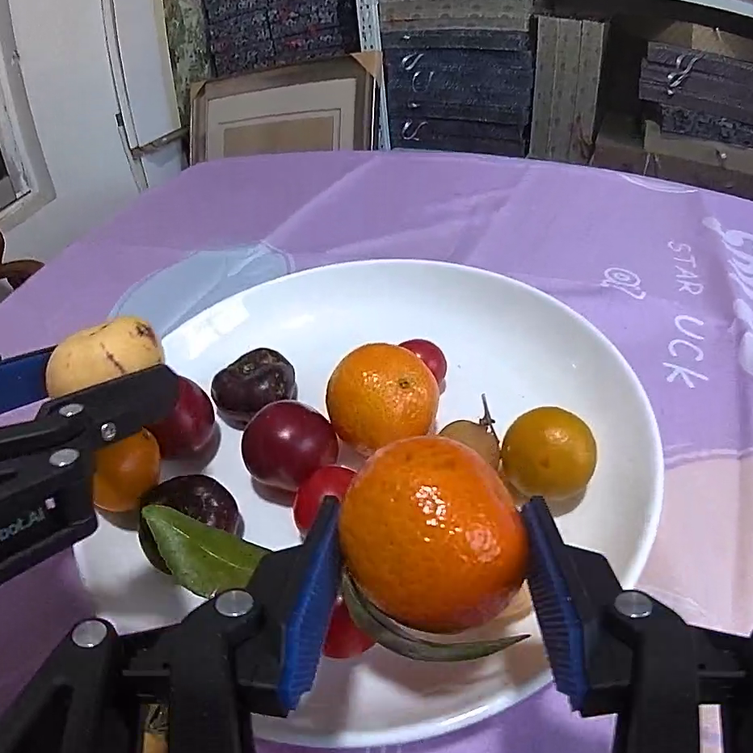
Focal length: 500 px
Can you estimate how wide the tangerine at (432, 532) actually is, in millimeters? about 38 millimeters
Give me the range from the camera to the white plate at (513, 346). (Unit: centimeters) about 26.0 centimeters
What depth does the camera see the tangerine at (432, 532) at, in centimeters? about 9.5 centimeters
